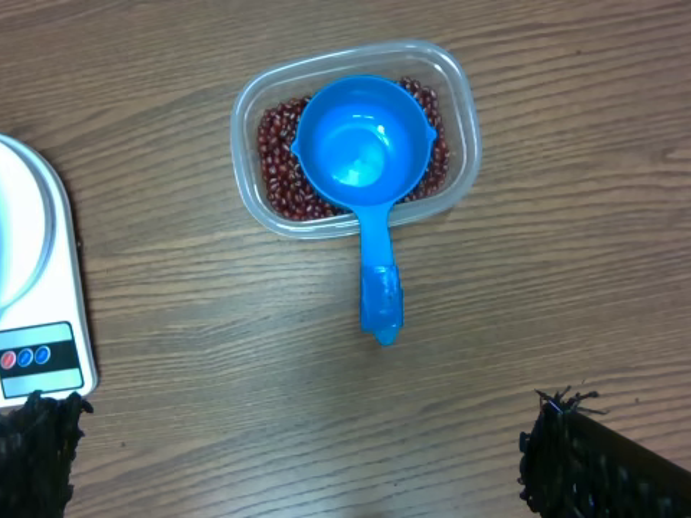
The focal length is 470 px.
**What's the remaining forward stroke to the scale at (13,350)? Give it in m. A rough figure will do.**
approximately 0.23 m

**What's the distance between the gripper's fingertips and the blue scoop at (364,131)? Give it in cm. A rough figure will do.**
approximately 28 cm

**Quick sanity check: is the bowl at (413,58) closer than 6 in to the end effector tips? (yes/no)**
no

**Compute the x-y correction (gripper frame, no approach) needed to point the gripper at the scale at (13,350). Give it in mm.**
left by 234 mm / down by 147 mm

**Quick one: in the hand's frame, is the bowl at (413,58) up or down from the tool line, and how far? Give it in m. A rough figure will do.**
up by 0.06 m

